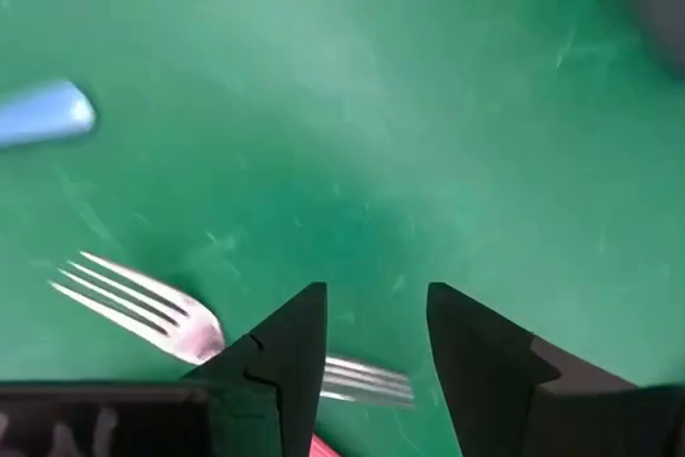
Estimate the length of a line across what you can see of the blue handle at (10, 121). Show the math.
True size ≈ 2.0 cm
Edge pixels: (6, 97), (14, 146)
Size in pixels = √((14 - 6)² + (146 - 97)²) = 50 px
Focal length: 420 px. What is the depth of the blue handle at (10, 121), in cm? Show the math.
Distance = focal length × true size / size in pixels = 420 × 2.0 / 50 = 16.8 cm
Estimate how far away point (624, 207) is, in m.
0.171
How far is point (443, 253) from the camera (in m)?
0.174
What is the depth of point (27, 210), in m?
0.169
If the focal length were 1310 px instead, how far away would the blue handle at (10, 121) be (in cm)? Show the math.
Distance = focal length × true size / size in pixels = 1310 × 2.0 / 50 = 52.4 cm
